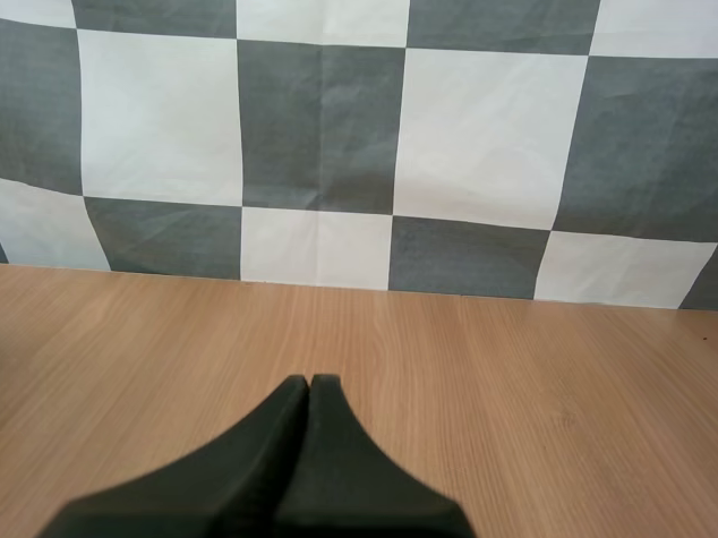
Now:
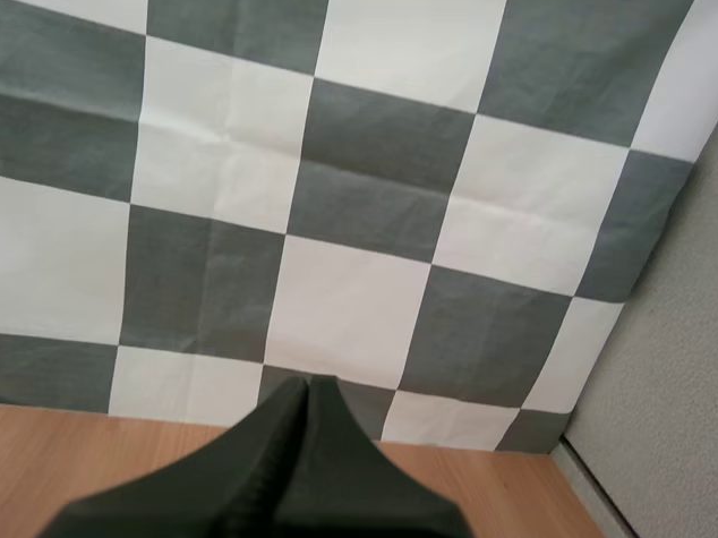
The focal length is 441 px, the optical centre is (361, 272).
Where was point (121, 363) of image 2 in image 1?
[247, 225]
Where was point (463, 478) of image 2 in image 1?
[646, 332]
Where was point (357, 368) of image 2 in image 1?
[501, 208]
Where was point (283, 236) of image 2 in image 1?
[403, 50]
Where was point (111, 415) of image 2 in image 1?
[243, 280]
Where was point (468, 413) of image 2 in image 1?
[644, 257]
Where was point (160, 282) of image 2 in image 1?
[276, 128]
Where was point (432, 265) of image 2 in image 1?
[589, 57]
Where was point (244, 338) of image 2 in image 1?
[369, 184]
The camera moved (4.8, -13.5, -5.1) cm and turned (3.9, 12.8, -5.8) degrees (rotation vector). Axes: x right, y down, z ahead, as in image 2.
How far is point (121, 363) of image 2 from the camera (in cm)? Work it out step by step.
Match in image 1: (247, 225)
Lens distortion: small
Corrected for the turn = (247, 225) rotated by (-3.9, -12.8, 5.8) degrees = (139, 235)
Shift in y = 235 − 363 = -128 px
Pixels from centre = 235 − 272 = -37 px
Depth = (focal length × move down − pixels from centre × move ahead) / shift = (441 × (-13.5) − (-37) × (-5.1)) / (-128) = (-5953.5 − 188.7) / (-128) = -6142.2 / (-128) = 48.0 cm
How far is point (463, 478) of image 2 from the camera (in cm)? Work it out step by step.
Match in image 1: (646, 332)
Lens distortion: small
Corrected for the turn = (646, 332) rotated by (-3.9, -12.8, 5.8) degrees = (517, 376)
Shift in y = 376 − 478 = -102 px
Pixels from centre = 376 − 272 = 104 px
Depth = (focal length × move down − pixels from centre × move ahead) / shift = (441 × (-13.5) − 104 × (-5.1)) / (-102) = (-5953.5 − (-530.4)) / (-102) = -5423.1 / (-102) = 53.2 cm
